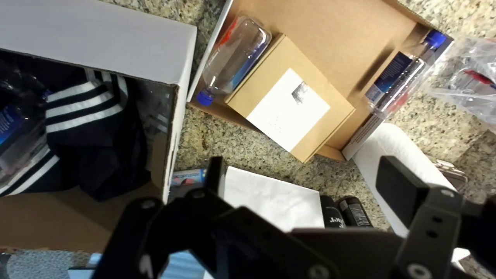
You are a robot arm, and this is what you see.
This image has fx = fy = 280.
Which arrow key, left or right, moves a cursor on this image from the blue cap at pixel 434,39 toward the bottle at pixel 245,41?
Left
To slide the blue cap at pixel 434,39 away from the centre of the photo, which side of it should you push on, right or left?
Left
